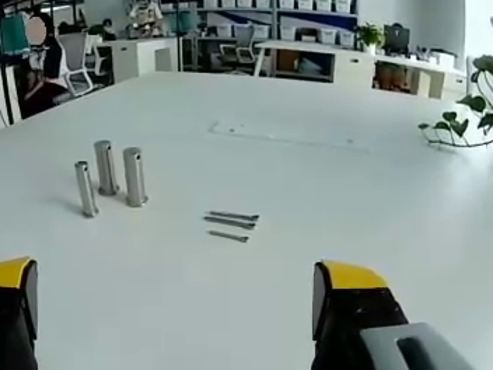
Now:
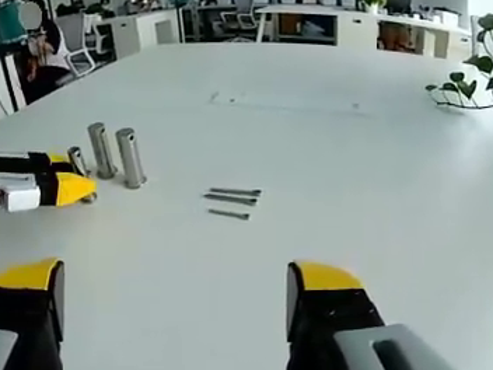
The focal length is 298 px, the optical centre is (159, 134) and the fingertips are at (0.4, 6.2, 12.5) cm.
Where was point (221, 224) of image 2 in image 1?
[220, 245]
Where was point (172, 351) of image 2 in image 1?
[173, 361]
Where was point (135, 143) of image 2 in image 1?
[140, 163]
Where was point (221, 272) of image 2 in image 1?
[221, 289]
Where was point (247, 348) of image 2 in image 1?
[246, 360]
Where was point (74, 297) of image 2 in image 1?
[71, 307]
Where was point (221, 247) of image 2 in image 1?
[221, 266]
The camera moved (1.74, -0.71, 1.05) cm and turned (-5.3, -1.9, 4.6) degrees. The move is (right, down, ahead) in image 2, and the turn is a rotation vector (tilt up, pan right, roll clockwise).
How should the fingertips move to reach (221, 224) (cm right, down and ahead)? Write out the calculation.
Match in image 1: (220, 245)
Lens distortion: too large to triangulate
Estimated depth ≈ 25.6 cm
Right of the camera ≈ 5.6 cm
Down from the camera ≈ 8.1 cm
From the fingertips = (right, down, depth) - fingertips = (5.6, 8.1, 25.6) - (0.4, 6.2, 12.5) = (5.2, 1.9, 13.1) cm
Is that point where the fingertips would close? no
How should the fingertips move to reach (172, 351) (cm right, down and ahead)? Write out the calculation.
Match in image 1: (173, 361)
Lens distortion: too large to triangulate
Estimated depth ≈ 15.3 cm
Right of the camera ≈ 0.9 cm
Down from the camera ≈ 13.8 cm
From the fingertips = (right, down, depth) - fingertips = (0.9, 13.8, 15.3) - (0.4, 6.2, 12.5) = (0.5, 7.6, 2.8) cm
Is that point where the fingertips would close? no
